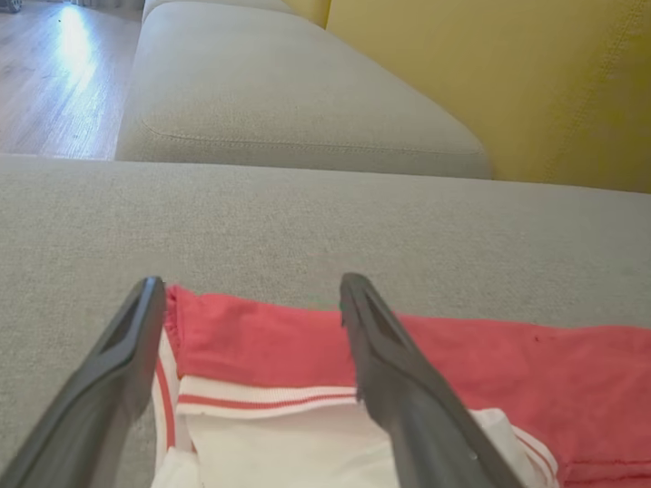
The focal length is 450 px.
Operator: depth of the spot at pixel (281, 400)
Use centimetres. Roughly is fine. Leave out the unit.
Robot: 19
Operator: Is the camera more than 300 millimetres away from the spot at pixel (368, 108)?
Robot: yes
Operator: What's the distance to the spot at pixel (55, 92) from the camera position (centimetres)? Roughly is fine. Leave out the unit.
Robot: 153
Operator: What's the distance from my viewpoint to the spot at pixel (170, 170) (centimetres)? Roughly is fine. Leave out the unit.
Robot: 40
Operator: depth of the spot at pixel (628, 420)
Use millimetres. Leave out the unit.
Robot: 236
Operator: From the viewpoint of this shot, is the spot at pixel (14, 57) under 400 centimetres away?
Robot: yes
